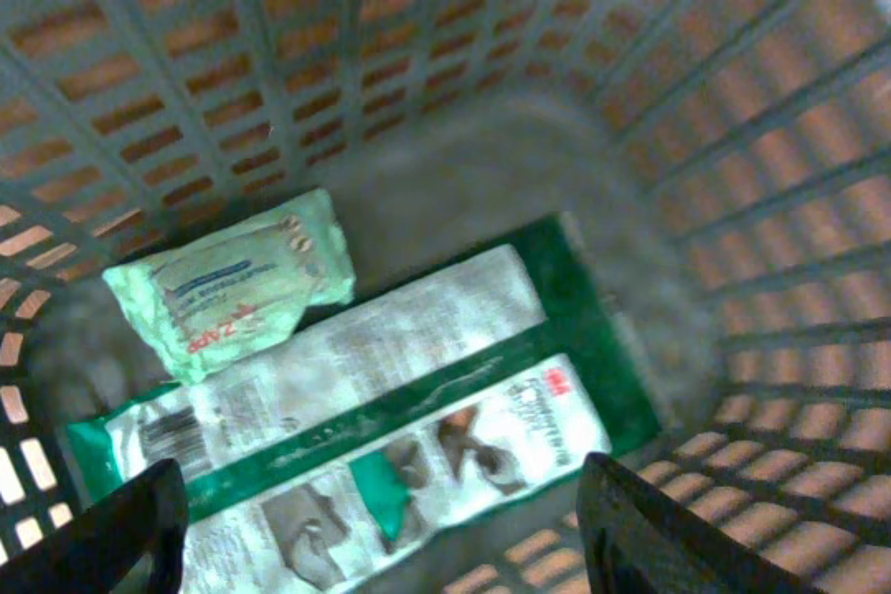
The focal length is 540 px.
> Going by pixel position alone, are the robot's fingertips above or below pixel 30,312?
Below.
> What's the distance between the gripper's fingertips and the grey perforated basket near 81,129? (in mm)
171 millimeters.
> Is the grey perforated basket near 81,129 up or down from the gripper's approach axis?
Up.
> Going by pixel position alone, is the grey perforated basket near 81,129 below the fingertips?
No.
